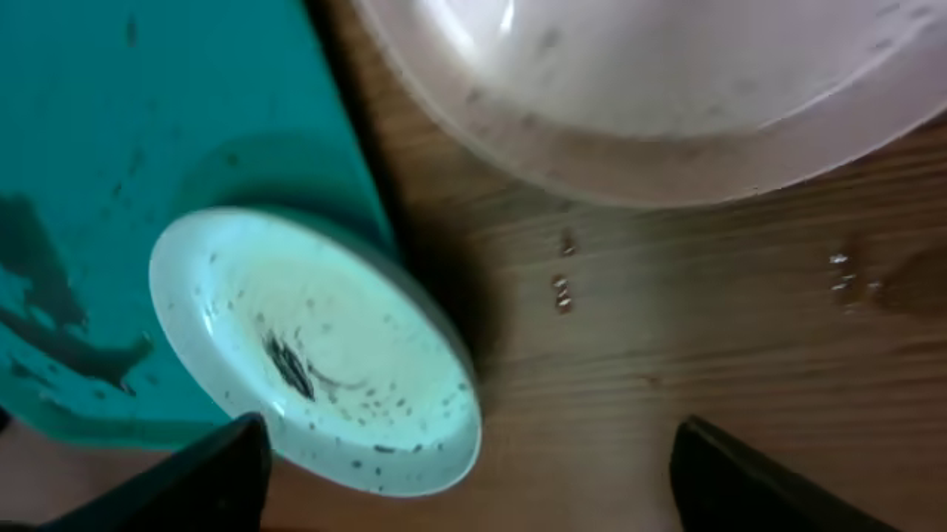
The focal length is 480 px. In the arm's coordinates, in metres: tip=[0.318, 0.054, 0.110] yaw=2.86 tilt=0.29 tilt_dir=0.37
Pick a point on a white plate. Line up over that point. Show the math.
White plate: at (314, 339)
Where the gripper would land: (539, 188)
Gap right in the image ≈ -0.116 m
Gap up in the image ≈ -0.102 m
Image right, in the arm's axes = (cos(yaw), sin(yaw)) = (cos(2.86), sin(2.86)) = (-0.961, 0.278)
Image up, in the arm's axes = (-sin(yaw), cos(yaw)) = (-0.278, -0.961)
Move = gap right × image right + gap up × image up = -0.116 × (-0.961, 0.278) + (-0.102) × (-0.278, -0.961) = (0.140, 0.066) m
Target = tip + move = (0.318, 0.054) + (0.140, 0.066) = (0.458, 0.120) m
Distance to move = √(0.140² + 0.066²) = 0.155 m
Lined up before the move (within 0.02 m)? 0.155 ≥ 0.02, so no
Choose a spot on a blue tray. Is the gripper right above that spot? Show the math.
Blue tray: at (172, 113)
Where the gripper would land: (539, 188)
Gap right in the image ≈ -0.164 m
Gap up in the image ≈ 0.018 m
Image right, in the arm's axes = (cos(yaw), sin(yaw)) = (cos(2.86), sin(2.86)) = (-0.961, 0.278)
Image up, in the arm's axes = (-sin(yaw), cos(yaw)) = (-0.278, -0.961)
Move = gap right × image right + gap up × image up = -0.164 × (-0.961, 0.278) + 0.018 × (-0.278, -0.961) = (0.153, -0.063) m
Target = tip + move = (0.318, 0.054) + (0.153, -0.063) = (0.471, -0.009) m
Distance to move = √(0.153² + (-0.063)²) = 0.165 m
Lined up (within 0.02 m)? 0.165 ≥ 0.02, so no
